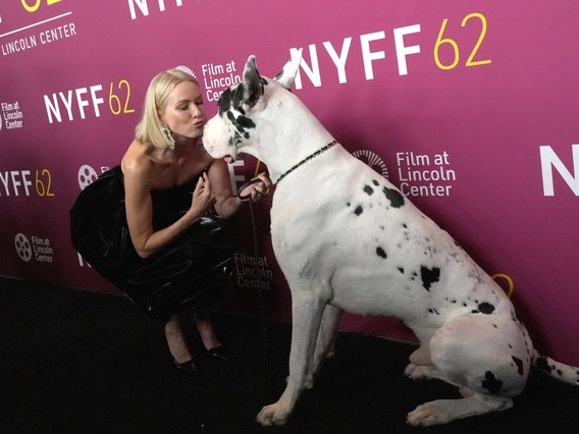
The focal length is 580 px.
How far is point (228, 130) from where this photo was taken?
2.16 m

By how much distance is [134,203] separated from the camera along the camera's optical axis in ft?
8.74

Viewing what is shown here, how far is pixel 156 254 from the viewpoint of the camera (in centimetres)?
281

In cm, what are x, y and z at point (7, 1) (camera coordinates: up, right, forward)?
(152, -199, 409)

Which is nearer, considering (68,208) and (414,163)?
(414,163)

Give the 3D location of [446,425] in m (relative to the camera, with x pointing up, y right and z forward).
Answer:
(-0.76, 0.57, 2.12)

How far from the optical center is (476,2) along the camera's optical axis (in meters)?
2.23

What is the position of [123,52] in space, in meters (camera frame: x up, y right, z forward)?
(1.01, -1.02, 3.57)

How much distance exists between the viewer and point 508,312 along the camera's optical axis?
2.07 metres

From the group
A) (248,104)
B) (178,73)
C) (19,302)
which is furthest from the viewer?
(19,302)

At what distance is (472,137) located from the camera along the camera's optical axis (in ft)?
7.91

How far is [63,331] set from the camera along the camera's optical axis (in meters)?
3.67

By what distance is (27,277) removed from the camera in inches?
194

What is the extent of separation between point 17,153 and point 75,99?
934 mm

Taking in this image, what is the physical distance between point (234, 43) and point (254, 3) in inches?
9.2

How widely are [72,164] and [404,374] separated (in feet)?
9.30

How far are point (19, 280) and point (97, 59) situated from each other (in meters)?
2.23

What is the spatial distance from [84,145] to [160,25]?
1168 mm

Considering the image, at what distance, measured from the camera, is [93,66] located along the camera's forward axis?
3.78m

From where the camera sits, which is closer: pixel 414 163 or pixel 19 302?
pixel 414 163

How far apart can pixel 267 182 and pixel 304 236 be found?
1.54 feet

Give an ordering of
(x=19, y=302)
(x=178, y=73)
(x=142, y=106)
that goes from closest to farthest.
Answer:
(x=178, y=73), (x=142, y=106), (x=19, y=302)
